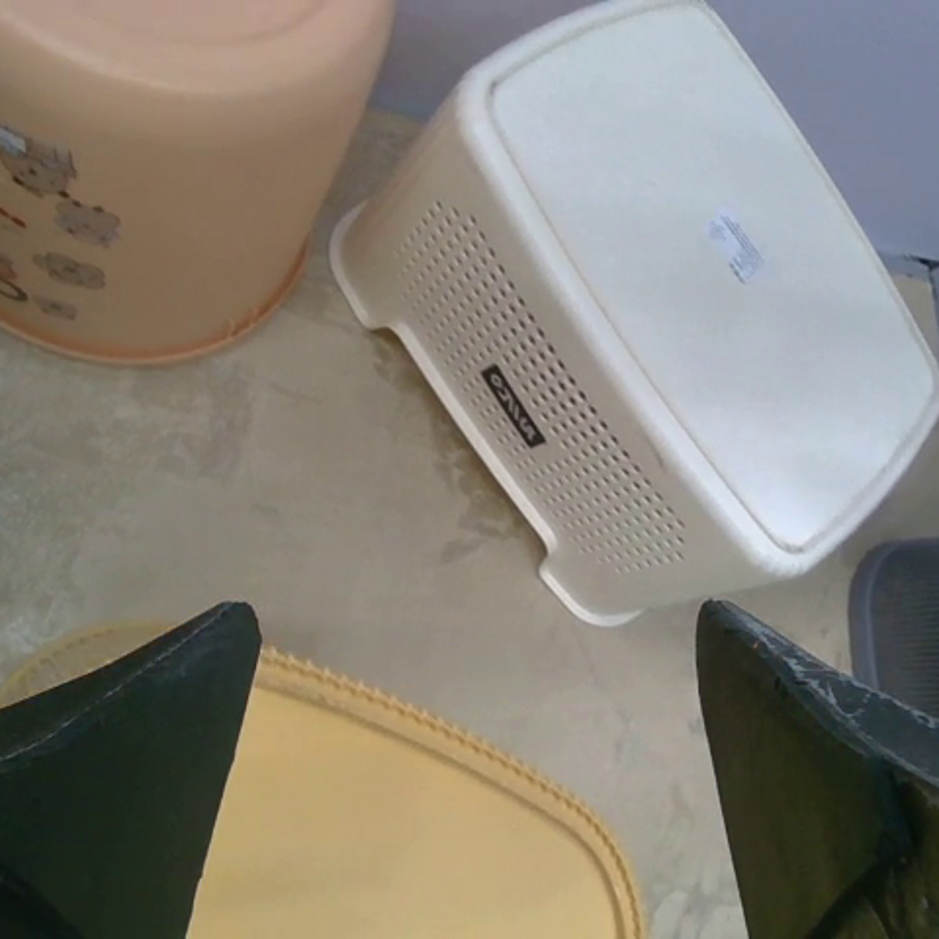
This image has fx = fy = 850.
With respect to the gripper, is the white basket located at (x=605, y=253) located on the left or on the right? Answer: Right
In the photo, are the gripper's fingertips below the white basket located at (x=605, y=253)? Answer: Yes
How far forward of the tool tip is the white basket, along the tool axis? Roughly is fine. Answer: 12 in
